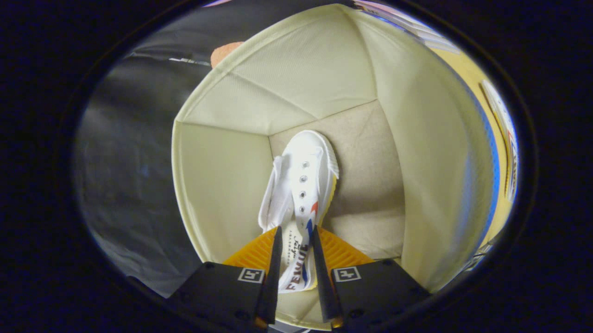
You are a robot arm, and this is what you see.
Prompt: how far apart the open cream storage box near column 222, row 185 and the surface at column 255, row 263
1. 10.5 cm 2. 6.3 cm
Response: 1

Prompt: Which is the far one, the surface at column 400, row 254 or the surface at column 255, row 263?
1. the surface at column 400, row 254 2. the surface at column 255, row 263
Response: 1

Prompt: farther from camera: the surface at column 375, row 158 than the open cream storage box near column 222, row 185?
1. Yes 2. No
Response: 1

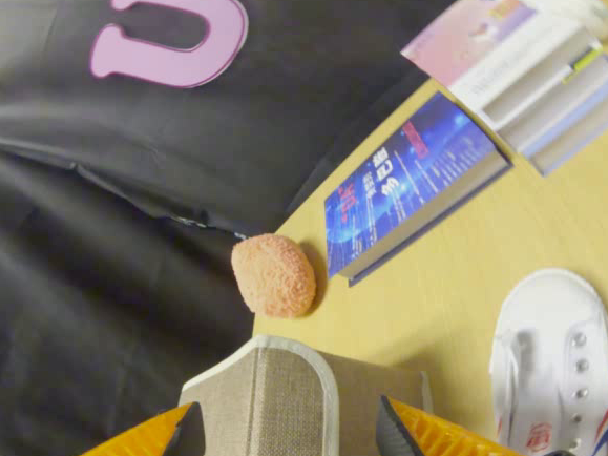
Prompt: how far apart the blue book near column 415, row 183 and the orange fuzzy ball near column 272, row 275
1. 49.1 cm 2. 24.3 cm
Response: 2

Prompt: Which is the far one, the surface at column 558, row 288 or the orange fuzzy ball near column 272, row 275?
1. the orange fuzzy ball near column 272, row 275 2. the surface at column 558, row 288
Response: 1

Prompt: farther from camera: the beige linen box lid near column 263, row 450 than the blue book near column 415, row 183?
1. Yes 2. No
Response: 2

